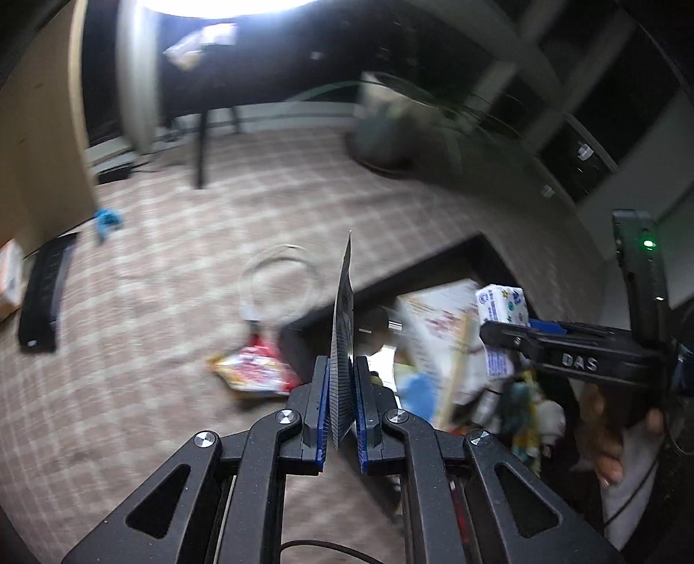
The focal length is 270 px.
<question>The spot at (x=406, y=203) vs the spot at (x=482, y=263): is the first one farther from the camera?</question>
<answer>Yes</answer>
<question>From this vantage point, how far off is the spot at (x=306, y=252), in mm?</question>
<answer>From the lens, the spot at (x=306, y=252) is about 305 mm away.</answer>
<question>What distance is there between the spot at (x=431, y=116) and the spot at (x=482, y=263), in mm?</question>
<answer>The 3D distance between the spot at (x=431, y=116) and the spot at (x=482, y=263) comes to 225 mm.</answer>
